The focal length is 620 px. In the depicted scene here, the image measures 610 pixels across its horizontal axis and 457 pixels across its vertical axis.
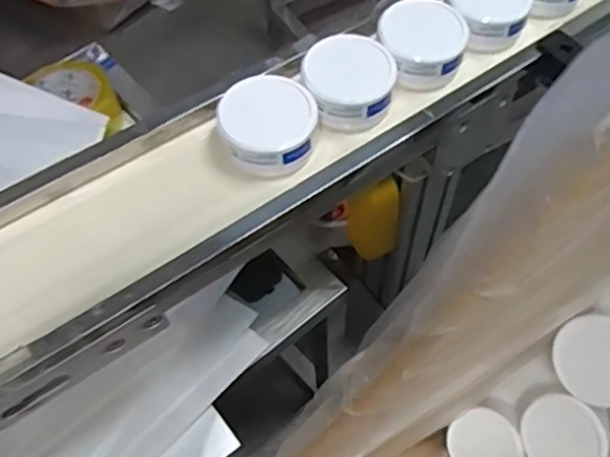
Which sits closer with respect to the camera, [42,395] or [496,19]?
[42,395]

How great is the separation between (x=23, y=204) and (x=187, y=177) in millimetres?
119

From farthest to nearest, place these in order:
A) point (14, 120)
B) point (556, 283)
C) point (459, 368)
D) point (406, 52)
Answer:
point (14, 120) → point (406, 52) → point (459, 368) → point (556, 283)

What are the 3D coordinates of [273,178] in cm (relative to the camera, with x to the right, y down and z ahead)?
(-2.2, -3.8, 49.1)

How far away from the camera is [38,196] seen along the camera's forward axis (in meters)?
0.48

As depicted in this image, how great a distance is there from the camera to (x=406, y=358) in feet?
1.10

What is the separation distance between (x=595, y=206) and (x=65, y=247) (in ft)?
1.21

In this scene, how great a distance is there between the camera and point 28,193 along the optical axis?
477 mm

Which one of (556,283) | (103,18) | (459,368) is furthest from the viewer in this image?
(103,18)

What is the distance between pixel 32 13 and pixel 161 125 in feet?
3.57

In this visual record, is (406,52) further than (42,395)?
Yes

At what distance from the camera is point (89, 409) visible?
1.842 ft

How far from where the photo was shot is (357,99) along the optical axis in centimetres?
49.7

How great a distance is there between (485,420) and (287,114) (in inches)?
12.94

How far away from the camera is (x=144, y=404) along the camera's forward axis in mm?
571

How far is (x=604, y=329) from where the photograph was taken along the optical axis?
0.48m

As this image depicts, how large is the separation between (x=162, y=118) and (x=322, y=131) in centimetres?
12.7

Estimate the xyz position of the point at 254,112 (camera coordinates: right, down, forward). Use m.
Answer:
(-0.036, -0.087, 0.485)

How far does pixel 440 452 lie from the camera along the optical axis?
56.5 cm

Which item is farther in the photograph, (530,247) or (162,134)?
(162,134)

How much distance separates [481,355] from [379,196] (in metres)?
0.30

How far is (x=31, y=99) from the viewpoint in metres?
0.71

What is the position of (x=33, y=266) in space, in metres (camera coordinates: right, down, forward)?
(-0.195, 0.029, 0.468)
